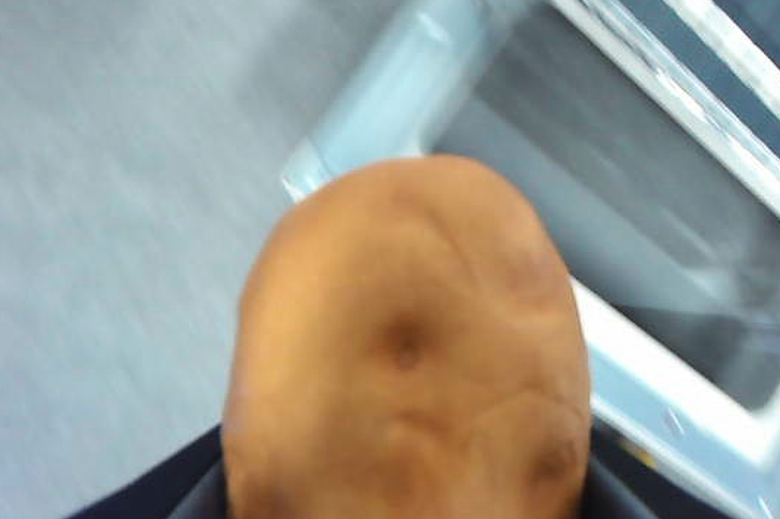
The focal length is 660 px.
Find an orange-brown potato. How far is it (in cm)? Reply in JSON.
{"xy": [405, 437], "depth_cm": 8.3}
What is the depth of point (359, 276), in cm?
8.6
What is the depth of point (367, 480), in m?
0.083
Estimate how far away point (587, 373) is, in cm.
9.9
